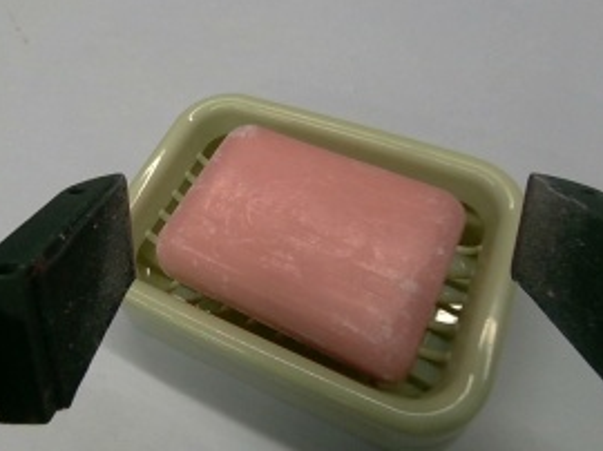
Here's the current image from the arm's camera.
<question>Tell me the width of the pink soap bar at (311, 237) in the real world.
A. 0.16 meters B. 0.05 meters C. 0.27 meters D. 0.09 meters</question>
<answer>B</answer>
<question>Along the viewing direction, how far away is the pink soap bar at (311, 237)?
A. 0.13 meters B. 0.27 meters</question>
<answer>A</answer>
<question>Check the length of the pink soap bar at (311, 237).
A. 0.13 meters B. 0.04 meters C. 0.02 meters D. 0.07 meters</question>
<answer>D</answer>
